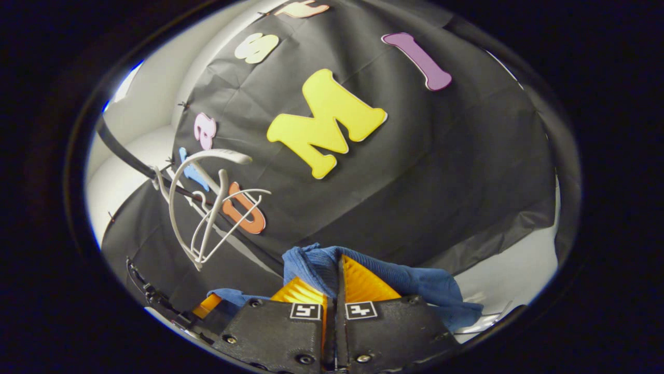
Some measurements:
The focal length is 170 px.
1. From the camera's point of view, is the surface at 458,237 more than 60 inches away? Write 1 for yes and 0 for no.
0
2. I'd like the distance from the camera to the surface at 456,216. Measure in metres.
About 0.569 metres
